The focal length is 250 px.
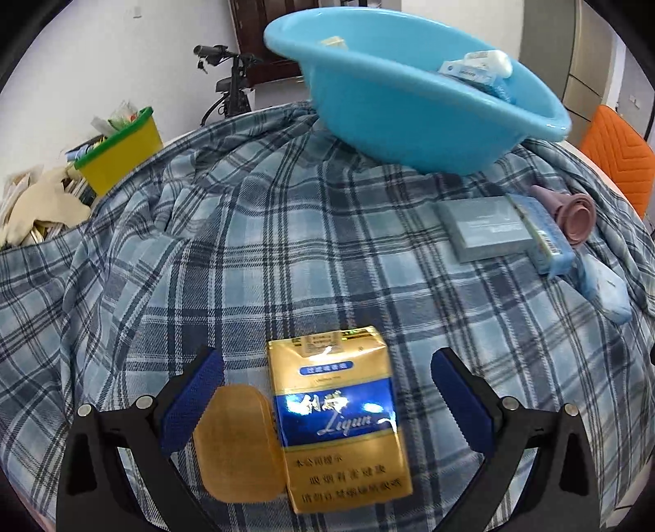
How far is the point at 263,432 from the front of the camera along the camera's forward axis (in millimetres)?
96

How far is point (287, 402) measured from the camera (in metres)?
0.101

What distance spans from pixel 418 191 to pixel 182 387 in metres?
0.206

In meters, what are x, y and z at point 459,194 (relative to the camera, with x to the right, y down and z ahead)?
(0.106, -0.066, 0.176)

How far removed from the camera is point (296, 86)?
8.770 feet

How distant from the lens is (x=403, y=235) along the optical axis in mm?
174

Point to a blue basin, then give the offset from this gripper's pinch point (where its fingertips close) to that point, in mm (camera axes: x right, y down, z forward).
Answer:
[414,123], offset (60, -140, 12)

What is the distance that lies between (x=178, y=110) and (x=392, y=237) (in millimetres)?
1436

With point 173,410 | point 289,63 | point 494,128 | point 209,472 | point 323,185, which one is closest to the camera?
point 173,410

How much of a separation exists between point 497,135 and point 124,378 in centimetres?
28.1

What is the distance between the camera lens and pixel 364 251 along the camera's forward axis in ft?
0.553

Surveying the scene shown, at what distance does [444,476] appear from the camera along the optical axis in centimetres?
8.9

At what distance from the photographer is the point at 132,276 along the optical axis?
13.0 centimetres

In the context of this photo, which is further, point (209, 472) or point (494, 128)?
point (494, 128)

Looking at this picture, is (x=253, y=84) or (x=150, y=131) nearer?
(x=150, y=131)

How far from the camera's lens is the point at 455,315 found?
0.138 m

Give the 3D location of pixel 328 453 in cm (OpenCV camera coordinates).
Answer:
(0.0, 7.5, 8.8)

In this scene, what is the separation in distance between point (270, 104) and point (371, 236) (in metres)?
2.886
